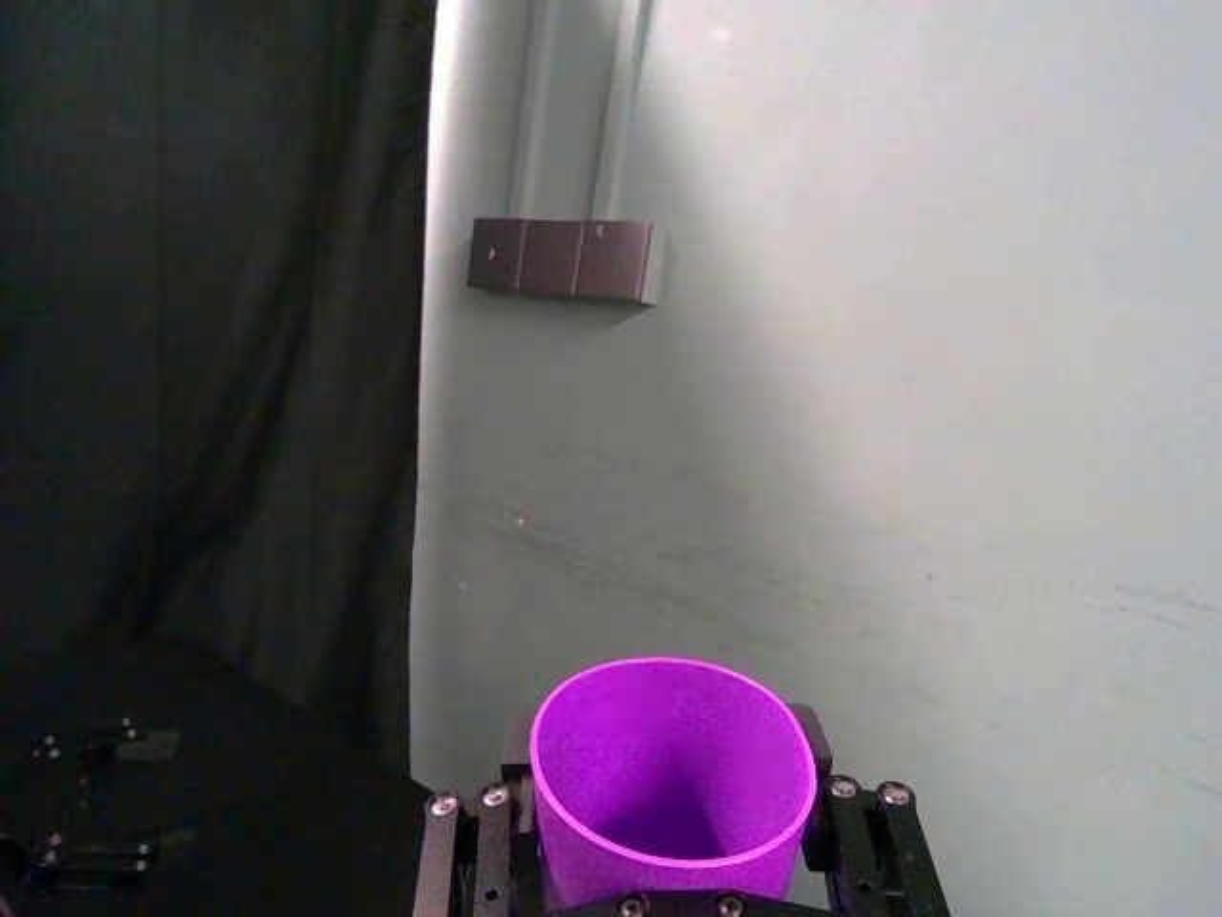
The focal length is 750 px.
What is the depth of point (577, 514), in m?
0.924
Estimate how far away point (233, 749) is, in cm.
68.6
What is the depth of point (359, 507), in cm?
97.5
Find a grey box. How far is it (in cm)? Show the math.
Pixel: (499, 239)
Edges: (492, 288), (500, 218)
Size in the image = √((500 − 492)² + (288 − 218)²) = 70 px
True size ≈ 8.8 cm
Distance = focal length × true size ÷ size in the image = 750 × 8.8 ÷ 70 = 94.3 cm
